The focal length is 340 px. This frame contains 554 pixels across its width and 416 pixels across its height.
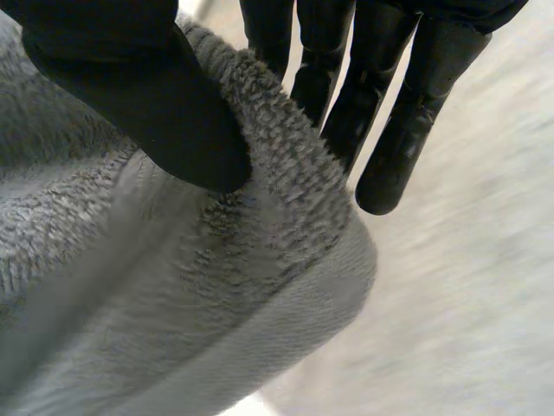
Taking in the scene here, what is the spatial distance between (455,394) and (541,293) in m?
0.170

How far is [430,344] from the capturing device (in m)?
0.470

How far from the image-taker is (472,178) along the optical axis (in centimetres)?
48.7

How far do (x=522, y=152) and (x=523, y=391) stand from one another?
1.005 feet

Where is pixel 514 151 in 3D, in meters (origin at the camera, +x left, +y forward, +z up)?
(-0.333, 0.467, 0.075)

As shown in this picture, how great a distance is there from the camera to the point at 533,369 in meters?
0.413

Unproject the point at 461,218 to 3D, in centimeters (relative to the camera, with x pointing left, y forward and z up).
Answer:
(-26.7, 48.2, -1.9)

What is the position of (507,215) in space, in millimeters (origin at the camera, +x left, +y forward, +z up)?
(-316, 457, -14)

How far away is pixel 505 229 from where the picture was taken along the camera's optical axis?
1.490 ft

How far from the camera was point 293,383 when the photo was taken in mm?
552

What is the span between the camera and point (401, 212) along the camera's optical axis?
1.720 feet

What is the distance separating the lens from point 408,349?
1.582 feet

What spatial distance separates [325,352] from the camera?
0.538 metres

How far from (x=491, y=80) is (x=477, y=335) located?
0.364m

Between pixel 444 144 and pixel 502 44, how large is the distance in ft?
0.547

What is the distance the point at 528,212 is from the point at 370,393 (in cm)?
33.3

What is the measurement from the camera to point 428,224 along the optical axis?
503 millimetres

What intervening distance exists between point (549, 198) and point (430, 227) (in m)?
0.147
